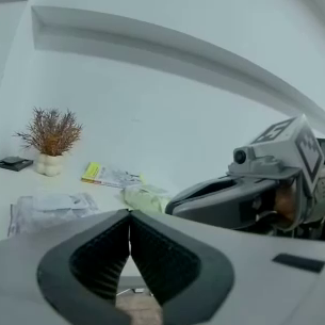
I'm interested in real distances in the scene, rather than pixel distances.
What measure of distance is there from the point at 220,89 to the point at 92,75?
728mm

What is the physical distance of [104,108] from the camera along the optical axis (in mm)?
700

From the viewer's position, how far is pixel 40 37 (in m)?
0.50

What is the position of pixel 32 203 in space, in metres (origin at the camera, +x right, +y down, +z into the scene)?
(-0.215, 0.082, 0.221)

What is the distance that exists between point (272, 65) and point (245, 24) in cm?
29.6

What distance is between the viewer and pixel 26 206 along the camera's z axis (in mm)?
212

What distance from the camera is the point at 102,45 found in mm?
618

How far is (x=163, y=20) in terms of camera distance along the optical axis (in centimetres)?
55.0

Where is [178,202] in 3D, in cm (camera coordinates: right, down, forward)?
(1.5, 3.8, 15.4)

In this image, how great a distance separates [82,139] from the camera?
0.70 meters

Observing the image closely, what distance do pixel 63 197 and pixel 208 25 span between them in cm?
92.4

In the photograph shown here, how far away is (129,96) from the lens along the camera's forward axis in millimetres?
725

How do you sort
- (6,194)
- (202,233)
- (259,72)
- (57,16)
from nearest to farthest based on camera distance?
(202,233)
(6,194)
(57,16)
(259,72)

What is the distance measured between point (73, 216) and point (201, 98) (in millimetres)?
834

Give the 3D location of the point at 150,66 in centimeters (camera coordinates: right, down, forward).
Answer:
(-4.5, -48.3, 72.2)

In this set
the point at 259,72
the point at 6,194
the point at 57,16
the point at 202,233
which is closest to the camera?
the point at 202,233

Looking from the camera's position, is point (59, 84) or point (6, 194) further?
point (59, 84)

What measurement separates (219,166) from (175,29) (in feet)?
2.59

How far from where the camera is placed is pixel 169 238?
0.08m

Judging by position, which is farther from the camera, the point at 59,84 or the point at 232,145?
the point at 232,145

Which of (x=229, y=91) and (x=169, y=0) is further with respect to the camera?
(x=229, y=91)

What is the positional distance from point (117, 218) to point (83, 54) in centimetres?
82.0

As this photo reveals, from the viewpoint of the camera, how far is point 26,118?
0.58 meters
